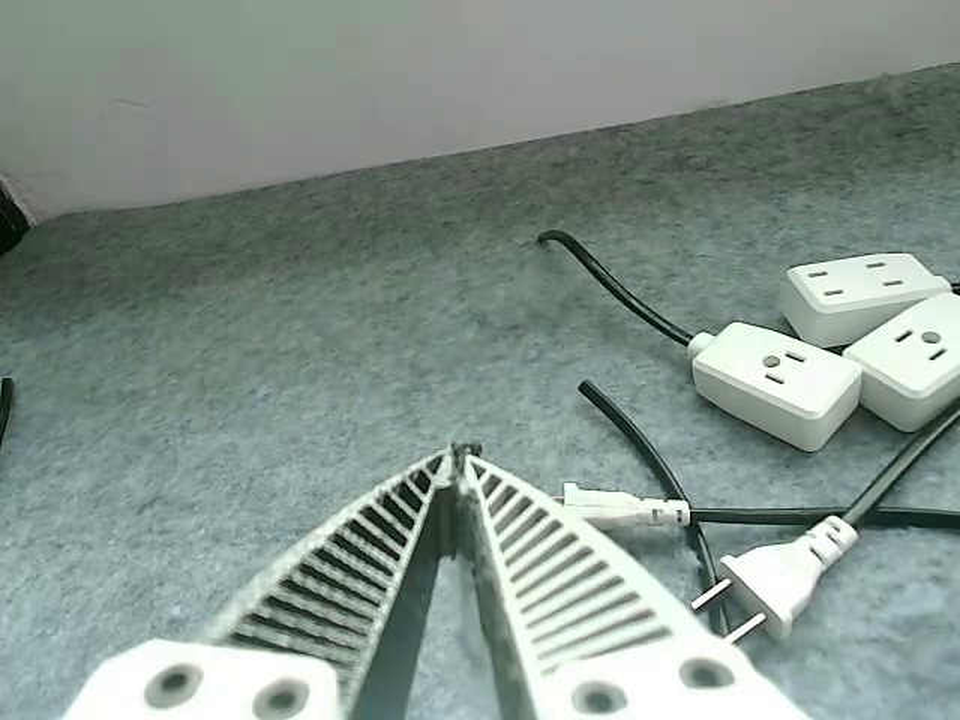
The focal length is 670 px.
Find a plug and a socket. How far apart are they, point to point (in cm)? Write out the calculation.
Plug: at (773, 579), depth ≈ 18.6 cm
Socket: at (773, 384), depth ≈ 22.4 cm
Gap in the image plane ≈ 5.5 cm
Depth gap = 22.4 − 18.6 = 3.8 cm
Straight-line distance = √(gap in the image plane² + depth gap²) = √(5.5² + 3.8²) = 6.7 cm
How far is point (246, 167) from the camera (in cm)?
48.4
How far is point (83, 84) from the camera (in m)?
0.46
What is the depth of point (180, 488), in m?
0.29
